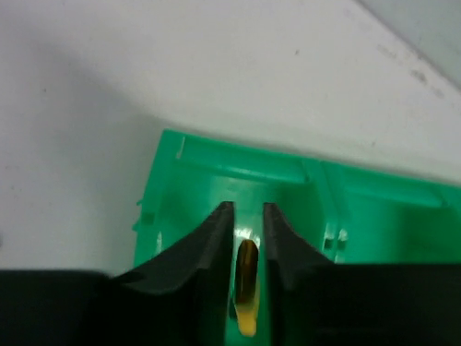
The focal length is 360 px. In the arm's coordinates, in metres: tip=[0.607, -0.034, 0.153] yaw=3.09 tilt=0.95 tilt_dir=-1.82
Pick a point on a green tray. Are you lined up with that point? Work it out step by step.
Green tray: pixel (361, 215)
Going straight down, the gripper lands at: (209, 197)
Error right in the picture ~ 0.131 m
Error up in the picture ~ -0.017 m
Picture right, in the arm's axes = (cos(yaw), sin(yaw)) = (cos(3.09), sin(3.09)) = (-0.999, 0.052)
Picture up, in the arm's axes = (-sin(yaw), cos(yaw)) = (-0.052, -0.999)
Move = error right * picture right + error up * picture up = 0.131 * (-0.999, 0.052) + (-0.017) * (-0.052, -0.999) = (-0.130, 0.024) m
New position = tip + move = (0.607, -0.034) + (-0.130, 0.024) = (0.477, -0.010) m
Length of the move = sqrt((-0.130)**2 + 0.024**2) = 0.132 m
Lined up (within 0.02 m)? 0.132 >= 0.02, so no
